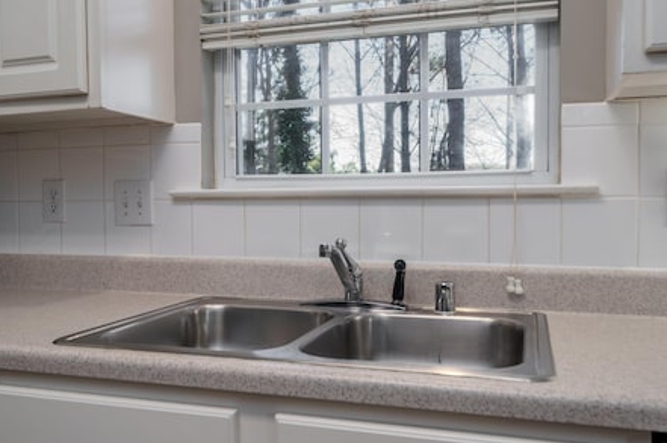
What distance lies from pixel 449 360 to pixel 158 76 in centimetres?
103

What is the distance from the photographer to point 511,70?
4.42ft

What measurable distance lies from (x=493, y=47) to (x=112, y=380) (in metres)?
1.15

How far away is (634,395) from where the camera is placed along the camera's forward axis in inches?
27.2

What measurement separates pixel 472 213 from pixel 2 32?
3.90ft

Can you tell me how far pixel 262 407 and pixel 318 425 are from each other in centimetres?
10

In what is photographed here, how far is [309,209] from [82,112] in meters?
0.60

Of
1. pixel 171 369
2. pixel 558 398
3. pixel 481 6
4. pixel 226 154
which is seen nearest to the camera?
pixel 558 398

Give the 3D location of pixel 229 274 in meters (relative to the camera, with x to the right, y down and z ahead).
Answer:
(-0.28, 0.14, 1.43)

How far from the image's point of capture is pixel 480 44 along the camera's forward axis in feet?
4.50

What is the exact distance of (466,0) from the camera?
4.25ft

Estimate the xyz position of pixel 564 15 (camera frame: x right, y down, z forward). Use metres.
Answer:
(0.54, -0.48, 1.22)

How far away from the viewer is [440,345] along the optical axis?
3.91ft

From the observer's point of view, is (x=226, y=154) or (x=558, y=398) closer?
(x=558, y=398)

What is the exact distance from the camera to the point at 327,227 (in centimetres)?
138

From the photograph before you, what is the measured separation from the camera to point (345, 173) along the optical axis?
1479 millimetres

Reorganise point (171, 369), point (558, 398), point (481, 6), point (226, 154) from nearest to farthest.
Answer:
point (558, 398), point (171, 369), point (481, 6), point (226, 154)

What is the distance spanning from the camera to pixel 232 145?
1557mm

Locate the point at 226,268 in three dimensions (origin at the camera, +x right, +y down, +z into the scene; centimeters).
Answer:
(-29, 12, 143)

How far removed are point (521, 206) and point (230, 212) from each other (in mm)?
746

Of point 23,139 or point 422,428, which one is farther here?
point 23,139

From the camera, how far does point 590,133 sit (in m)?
1.21

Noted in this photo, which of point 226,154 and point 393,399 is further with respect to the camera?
point 226,154
